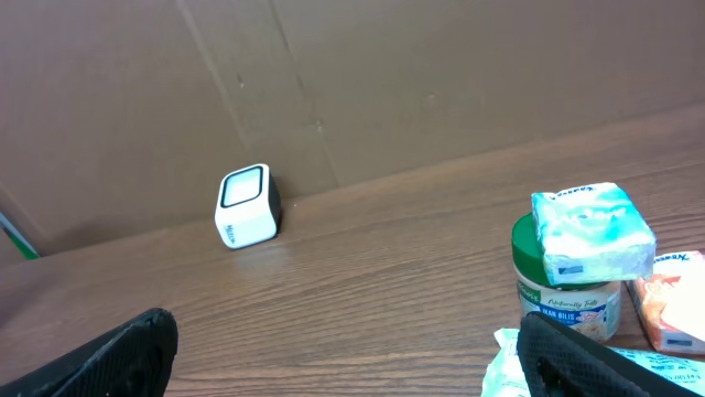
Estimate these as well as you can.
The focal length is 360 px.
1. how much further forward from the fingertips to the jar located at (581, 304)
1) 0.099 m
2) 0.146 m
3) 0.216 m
1) 0.099 m
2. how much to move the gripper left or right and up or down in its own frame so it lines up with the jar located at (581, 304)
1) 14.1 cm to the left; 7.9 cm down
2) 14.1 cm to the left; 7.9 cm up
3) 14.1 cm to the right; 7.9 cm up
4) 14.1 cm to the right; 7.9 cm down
4) 14.1 cm to the right; 7.9 cm down
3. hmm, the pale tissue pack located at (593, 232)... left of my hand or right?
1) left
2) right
2) right
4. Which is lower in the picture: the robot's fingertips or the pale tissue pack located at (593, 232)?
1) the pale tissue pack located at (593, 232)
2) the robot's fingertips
2) the robot's fingertips
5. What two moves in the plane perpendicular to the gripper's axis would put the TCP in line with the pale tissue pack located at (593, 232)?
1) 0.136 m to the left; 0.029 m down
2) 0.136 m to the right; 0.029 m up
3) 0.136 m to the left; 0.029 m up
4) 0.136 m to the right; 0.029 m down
4) 0.136 m to the right; 0.029 m down
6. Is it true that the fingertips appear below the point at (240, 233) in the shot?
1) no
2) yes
2) yes
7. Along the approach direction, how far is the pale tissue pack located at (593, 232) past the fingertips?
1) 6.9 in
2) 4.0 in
2) 4.0 in
